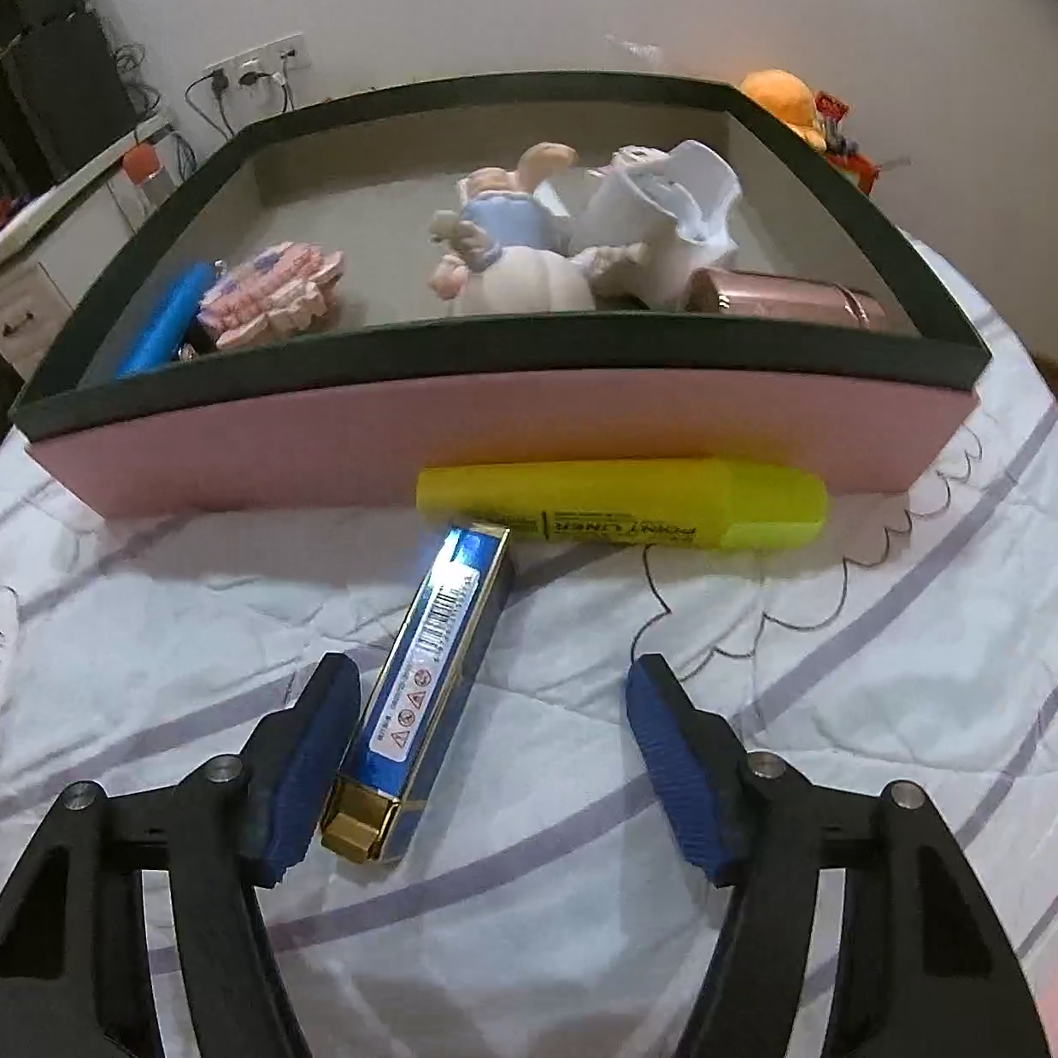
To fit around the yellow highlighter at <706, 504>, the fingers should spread 2.1 cm.
